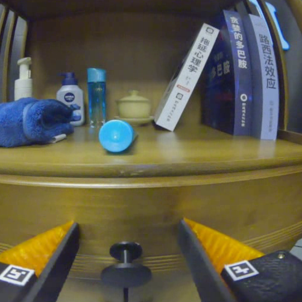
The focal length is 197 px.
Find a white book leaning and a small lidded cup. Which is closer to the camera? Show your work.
White book leaning: pixel (185, 78), depth ≈ 30.5 cm
Small lidded cup: pixel (133, 105), depth ≈ 37.8 cm
Compare the depths: 30.5 < 37.8
Answer: white book leaning
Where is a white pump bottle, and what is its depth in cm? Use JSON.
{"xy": [23, 80], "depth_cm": 35.6}
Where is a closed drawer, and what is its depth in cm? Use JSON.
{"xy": [123, 212], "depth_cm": 14.0}
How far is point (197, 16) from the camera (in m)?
0.41
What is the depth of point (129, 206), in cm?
14.0
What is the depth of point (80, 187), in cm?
13.7
